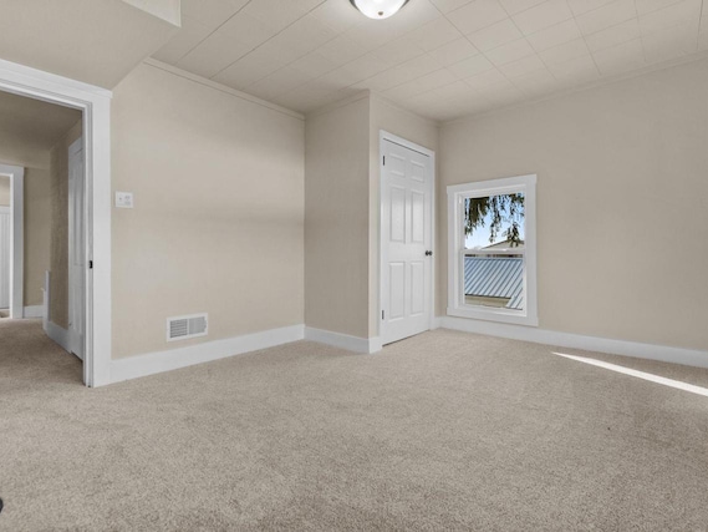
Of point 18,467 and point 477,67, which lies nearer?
point 18,467

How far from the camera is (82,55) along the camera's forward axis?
2.27m

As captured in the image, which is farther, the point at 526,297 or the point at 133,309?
the point at 526,297

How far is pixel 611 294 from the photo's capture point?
3658 millimetres

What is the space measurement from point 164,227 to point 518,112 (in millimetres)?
3860

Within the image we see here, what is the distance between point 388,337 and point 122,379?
8.08 ft

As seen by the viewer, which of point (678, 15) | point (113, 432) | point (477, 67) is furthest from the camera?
point (477, 67)

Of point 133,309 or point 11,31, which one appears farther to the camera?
point 133,309

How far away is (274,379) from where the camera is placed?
9.49 feet

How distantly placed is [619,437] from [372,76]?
3.28 meters

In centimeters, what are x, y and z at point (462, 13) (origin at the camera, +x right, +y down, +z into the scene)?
(73, -172, 255)

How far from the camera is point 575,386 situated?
276 centimetres

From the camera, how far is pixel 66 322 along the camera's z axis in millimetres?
3941

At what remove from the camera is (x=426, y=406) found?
2.39 metres

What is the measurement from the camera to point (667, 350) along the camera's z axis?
3.37 meters

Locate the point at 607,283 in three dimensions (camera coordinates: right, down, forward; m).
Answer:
(2.48, 0.17, 3.68)

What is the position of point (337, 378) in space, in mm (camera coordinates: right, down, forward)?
(-131, 887, 2941)

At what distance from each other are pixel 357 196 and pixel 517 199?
1.97 metres

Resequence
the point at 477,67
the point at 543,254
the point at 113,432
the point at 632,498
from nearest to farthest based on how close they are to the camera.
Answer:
the point at 632,498 → the point at 113,432 → the point at 477,67 → the point at 543,254

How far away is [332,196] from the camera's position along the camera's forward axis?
407cm

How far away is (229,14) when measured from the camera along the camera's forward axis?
2.53 metres

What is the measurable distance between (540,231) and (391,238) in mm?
1629

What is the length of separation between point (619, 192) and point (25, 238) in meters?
8.15
